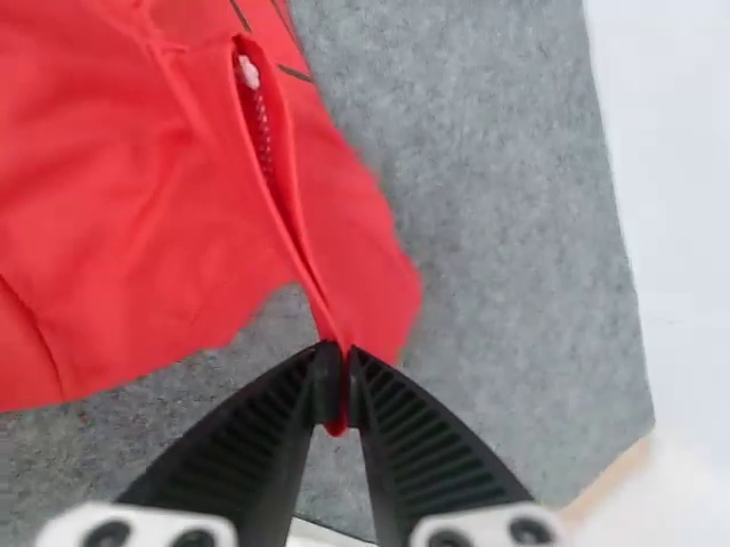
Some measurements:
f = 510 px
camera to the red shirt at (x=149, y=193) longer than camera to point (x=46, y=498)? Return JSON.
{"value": false}
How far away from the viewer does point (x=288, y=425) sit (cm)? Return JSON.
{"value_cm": 10.2}
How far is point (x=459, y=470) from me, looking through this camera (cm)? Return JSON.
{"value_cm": 9.0}
